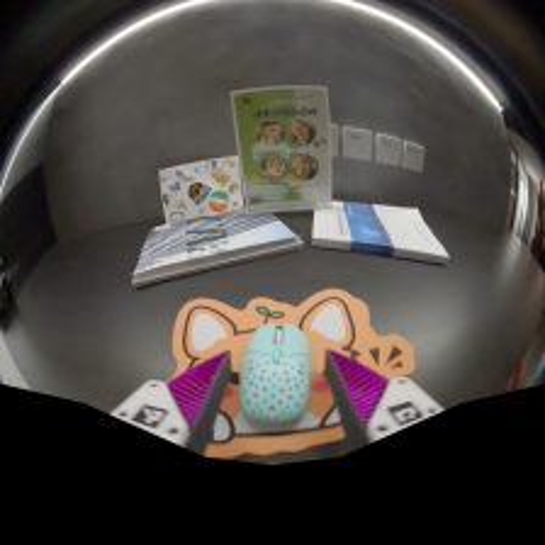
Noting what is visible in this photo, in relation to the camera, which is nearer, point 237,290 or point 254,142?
point 237,290

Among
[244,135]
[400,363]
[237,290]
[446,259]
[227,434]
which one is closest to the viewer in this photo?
[227,434]

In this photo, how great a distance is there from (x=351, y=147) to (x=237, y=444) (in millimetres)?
647

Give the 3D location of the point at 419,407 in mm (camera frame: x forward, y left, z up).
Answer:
(61, -65, -60)

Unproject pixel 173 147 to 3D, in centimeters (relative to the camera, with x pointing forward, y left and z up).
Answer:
(46.6, 27.3, 34.4)

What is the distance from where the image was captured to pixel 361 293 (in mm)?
286

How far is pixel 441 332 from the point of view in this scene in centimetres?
21.0

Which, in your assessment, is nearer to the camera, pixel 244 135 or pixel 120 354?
pixel 120 354

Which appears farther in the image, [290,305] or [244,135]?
[244,135]

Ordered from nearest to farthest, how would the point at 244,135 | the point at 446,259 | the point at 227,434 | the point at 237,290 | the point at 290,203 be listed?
the point at 227,434, the point at 237,290, the point at 446,259, the point at 244,135, the point at 290,203

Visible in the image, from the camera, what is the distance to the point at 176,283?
318 millimetres

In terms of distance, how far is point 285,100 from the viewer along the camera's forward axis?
351 millimetres

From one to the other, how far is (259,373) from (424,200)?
2.468 feet

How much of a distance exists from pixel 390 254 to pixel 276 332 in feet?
0.942

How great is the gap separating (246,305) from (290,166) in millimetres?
343

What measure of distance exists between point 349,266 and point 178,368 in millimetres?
292

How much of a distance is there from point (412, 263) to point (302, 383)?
1.052 feet

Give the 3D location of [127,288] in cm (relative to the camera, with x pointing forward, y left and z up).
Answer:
(31.0, 25.5, -2.9)

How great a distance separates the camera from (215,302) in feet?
0.907

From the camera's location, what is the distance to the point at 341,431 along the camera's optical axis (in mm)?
137

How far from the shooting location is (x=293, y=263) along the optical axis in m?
0.349

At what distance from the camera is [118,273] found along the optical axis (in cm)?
34.7

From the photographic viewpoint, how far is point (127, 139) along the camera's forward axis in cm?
42.2
